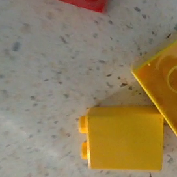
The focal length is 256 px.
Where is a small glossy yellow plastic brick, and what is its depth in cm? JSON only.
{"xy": [126, 138], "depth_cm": 12.9}
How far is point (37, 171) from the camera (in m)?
0.162
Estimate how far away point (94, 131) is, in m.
0.131
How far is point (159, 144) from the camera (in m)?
0.128
